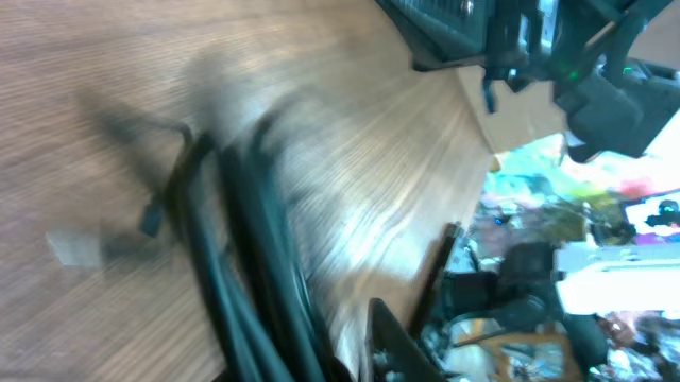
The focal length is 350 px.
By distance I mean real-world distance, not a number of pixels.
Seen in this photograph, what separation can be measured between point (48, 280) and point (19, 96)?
109 millimetres

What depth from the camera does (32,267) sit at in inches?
7.33

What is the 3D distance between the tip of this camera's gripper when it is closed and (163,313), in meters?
0.184

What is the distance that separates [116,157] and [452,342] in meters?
0.428

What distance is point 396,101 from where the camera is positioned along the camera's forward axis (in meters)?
0.551

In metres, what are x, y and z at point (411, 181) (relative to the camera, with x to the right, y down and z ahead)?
(0.108, -0.015, 0.524)

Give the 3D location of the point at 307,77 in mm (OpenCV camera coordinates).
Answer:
(-39, -133, 401)

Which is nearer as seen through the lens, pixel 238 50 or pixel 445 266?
pixel 238 50

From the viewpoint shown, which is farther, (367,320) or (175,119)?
(367,320)

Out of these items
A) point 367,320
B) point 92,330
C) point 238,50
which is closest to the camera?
point 92,330

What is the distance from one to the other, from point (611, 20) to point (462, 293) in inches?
12.90

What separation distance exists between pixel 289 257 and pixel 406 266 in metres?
0.203

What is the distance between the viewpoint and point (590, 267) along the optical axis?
1.142 feet

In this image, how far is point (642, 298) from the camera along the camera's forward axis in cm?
33.0

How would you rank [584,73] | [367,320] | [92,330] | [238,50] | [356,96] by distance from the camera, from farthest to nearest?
[356,96]
[367,320]
[238,50]
[584,73]
[92,330]

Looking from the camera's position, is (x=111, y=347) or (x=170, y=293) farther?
(x=170, y=293)

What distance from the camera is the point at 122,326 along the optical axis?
210 mm

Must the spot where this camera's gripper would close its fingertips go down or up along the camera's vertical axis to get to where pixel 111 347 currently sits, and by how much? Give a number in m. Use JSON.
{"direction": "down", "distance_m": 0.059}

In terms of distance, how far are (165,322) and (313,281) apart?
13.9cm

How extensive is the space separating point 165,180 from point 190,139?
0.136 ft

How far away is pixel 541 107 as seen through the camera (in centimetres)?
78.3

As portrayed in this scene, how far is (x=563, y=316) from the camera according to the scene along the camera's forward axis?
373 millimetres

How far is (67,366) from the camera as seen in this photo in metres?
0.187

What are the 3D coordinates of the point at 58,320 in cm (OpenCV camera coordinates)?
(-15.6, 7.2, 18.9)

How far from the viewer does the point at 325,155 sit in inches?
15.39

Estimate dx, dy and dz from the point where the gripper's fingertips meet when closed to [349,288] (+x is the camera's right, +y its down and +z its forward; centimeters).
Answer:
(1.0, 6.9, 27.2)

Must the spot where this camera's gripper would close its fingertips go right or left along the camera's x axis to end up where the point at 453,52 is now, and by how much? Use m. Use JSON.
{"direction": "right", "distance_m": 0.068}
